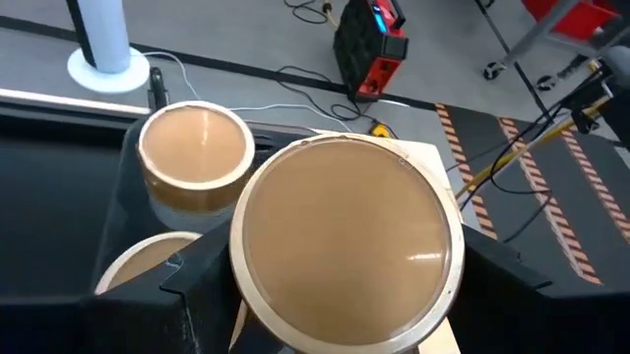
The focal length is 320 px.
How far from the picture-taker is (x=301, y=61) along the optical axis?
5.844ft

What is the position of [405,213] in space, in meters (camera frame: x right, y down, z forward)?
(0.024, 0.010, 0.085)

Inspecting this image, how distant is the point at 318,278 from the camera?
0.264 feet

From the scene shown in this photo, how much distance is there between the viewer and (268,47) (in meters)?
1.76

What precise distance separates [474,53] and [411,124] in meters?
1.17

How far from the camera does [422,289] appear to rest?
0.08m

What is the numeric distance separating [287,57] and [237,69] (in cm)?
31.0

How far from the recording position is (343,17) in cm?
179.9

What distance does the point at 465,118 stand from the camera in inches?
78.14

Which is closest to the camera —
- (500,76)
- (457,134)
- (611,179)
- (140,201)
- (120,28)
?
(140,201)

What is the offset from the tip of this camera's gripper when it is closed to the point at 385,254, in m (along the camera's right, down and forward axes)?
(0.008, 0.002, -0.027)

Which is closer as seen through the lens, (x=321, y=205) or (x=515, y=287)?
(x=515, y=287)

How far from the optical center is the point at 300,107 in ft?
5.25

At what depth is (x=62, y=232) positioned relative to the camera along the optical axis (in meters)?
0.23

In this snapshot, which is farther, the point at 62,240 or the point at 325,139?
the point at 62,240

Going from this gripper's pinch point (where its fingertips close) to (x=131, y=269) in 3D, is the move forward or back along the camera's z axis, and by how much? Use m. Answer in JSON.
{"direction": "forward", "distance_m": 0.020}

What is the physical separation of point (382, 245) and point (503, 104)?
2.52 meters

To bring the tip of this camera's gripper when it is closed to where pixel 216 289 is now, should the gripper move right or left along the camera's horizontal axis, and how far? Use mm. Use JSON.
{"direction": "left", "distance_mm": 33}

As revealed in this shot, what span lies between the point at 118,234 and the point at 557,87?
126.63 inches

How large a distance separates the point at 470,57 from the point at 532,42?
0.40 metres

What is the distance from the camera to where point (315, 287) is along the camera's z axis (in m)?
0.08

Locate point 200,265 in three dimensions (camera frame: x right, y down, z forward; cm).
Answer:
(-2.5, 2.0, 7.0)

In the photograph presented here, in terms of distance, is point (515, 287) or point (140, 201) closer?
point (515, 287)

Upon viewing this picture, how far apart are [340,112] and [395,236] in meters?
1.62

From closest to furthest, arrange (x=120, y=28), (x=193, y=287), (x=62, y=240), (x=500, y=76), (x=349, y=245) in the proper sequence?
(x=193, y=287) < (x=349, y=245) < (x=62, y=240) < (x=120, y=28) < (x=500, y=76)

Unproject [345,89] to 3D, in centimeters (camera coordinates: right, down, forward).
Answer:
(17.4, -46.7, 176.5)

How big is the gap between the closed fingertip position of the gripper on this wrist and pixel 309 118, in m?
1.50
